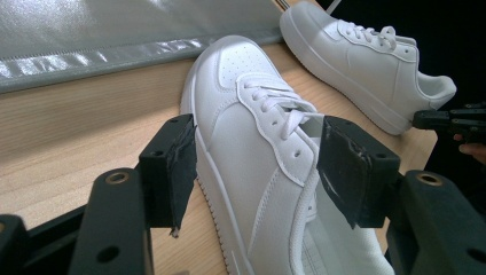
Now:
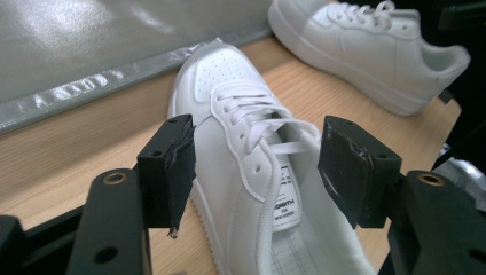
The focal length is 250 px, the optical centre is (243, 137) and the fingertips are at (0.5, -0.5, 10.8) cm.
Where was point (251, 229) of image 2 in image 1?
[286, 215]
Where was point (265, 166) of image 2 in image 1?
[306, 151]
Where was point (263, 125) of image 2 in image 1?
[298, 114]
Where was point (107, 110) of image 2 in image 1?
[117, 86]
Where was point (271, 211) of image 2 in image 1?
[310, 196]
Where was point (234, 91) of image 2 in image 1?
[260, 82]
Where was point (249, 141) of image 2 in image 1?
[287, 127]
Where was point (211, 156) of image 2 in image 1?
[238, 141]
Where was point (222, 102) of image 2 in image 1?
[250, 90]
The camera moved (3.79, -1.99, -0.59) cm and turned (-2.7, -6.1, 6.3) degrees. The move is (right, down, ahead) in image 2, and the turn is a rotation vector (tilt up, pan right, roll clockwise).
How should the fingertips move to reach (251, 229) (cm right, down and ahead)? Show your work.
Match in image 1: (286, 215)
Lens distortion: small
Corrected for the turn = (286, 215) rotated by (2.7, 6.1, -6.3) degrees = (321, 197)
Disparity in x = 321 - 251 = 70 px
Pixels from centre = 321 - 243 = 78 px
Depth = (focal length × move right - pixels from centre × move ahead) / disparity = (250 × 3.79 - 78 × (-0.59)) / 70 = (947.5 - (-46.02)) / 70 = 993.52 / 70 = 14.2 cm
Right of the camera = (x - centre x) × depth / focal length = (251 - 243) × 14.2 / 250 = 0.5 cm
Down from the camera = (y - centre y) × depth / focal length = (229 - 137) × 14.2 / 250 = 5.2 cm
Offset = (right, down, depth) - fingertips = (0.5, 5.2, 14.2) - (0.5, -0.5, 10.8) = (0.0, 5.7, 3.4) cm
Between the fingers? no
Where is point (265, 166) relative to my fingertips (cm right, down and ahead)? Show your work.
Match in image 1: (306, 151)
Lens distortion: small
Corrected for the turn = (306, 151) rotated by (2.7, 6.1, -6.3) degrees = (336, 131)
Disparity in x = 336 - 265 = 71 px
Pixels from centre = 336 - 243 = 93 px
Depth = (focal length × move right - pixels from centre × move ahead) / disparity = (250 × 3.79 - 93 × (-0.59)) / 71 = (947.5 - (-54.87)) / 71 = 1002.37 / 71 = 14.1 cm
Right of the camera = (x - centre x) × depth / focal length = (265 - 243) × 14.1 / 250 = 1.2 cm
Down from the camera = (y - centre y) × depth / focal length = (166 - 137) × 14.1 / 250 = 1.6 cm
Offset = (right, down, depth) - fingertips = (1.2, 1.6, 14.1) - (0.5, -0.5, 10.8) = (0.7, 2.1, 3.3) cm
Between the fingers? no
